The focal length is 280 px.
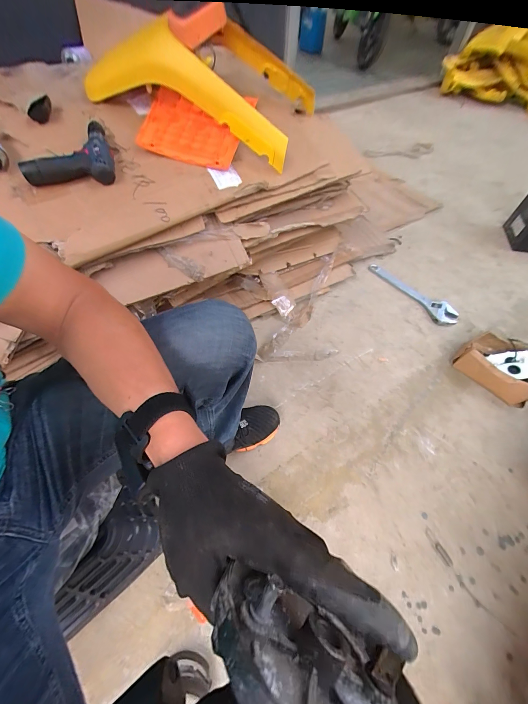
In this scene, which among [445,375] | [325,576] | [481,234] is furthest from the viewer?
[481,234]

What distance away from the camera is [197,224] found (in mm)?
741

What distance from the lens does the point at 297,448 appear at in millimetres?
733

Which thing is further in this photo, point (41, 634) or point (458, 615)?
point (458, 615)

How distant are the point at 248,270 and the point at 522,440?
0.885 metres

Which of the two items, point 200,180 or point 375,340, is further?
point 375,340

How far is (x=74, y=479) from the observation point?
0.367 meters

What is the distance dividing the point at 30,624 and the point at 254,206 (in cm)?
87.6

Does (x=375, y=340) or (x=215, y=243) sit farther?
(x=375, y=340)

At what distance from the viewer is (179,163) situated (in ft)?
2.412

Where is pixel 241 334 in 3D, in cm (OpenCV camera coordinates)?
(-2.7, -2.1, 34.4)

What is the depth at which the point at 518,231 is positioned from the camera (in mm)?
1127

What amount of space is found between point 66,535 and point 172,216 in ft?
2.180

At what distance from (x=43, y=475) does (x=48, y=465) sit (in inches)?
0.44

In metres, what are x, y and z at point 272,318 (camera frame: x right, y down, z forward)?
(0.029, -0.112, 0.937)

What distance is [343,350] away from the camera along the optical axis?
2.897 ft

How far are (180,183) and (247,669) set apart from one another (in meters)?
0.831

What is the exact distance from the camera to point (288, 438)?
0.744 metres

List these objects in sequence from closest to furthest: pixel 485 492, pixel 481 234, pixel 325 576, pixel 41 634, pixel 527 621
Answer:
pixel 325 576 < pixel 41 634 < pixel 527 621 < pixel 485 492 < pixel 481 234

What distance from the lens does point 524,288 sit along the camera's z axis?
3.468 feet

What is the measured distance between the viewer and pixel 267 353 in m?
0.858

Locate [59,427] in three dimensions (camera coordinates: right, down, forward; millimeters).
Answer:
(-246, 91, 341)

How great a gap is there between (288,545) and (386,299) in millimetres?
972
